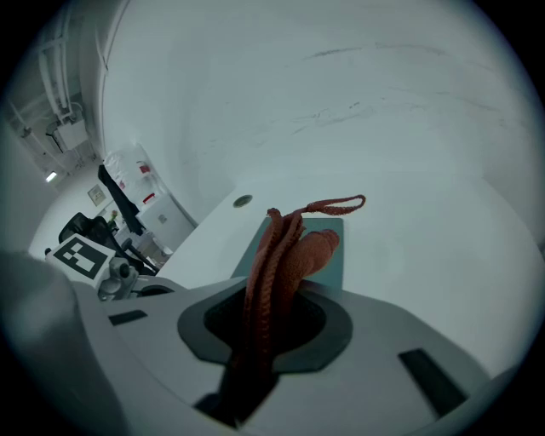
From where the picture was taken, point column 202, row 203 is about 731 millimetres away.
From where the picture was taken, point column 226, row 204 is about 420 millimetres away.
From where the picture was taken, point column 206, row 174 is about 546 millimetres away.
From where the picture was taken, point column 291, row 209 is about 282 millimetres away.
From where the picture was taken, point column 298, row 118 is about 277 millimetres away.
